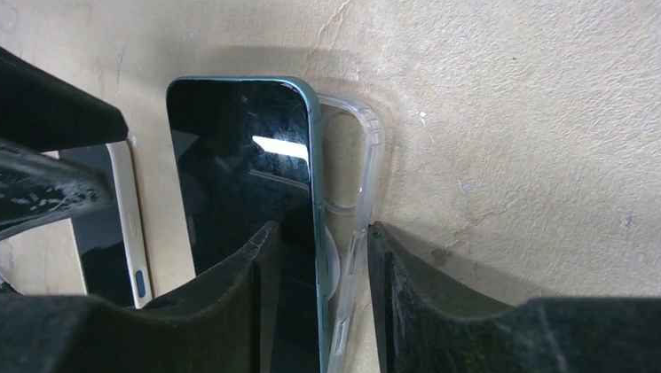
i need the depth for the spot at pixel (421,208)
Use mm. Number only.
140
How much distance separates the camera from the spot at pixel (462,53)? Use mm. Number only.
121
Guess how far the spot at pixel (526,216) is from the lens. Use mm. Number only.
122
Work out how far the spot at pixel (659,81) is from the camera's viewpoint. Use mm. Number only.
98
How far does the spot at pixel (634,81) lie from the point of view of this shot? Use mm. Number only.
100
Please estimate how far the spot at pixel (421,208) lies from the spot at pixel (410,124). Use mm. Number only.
31
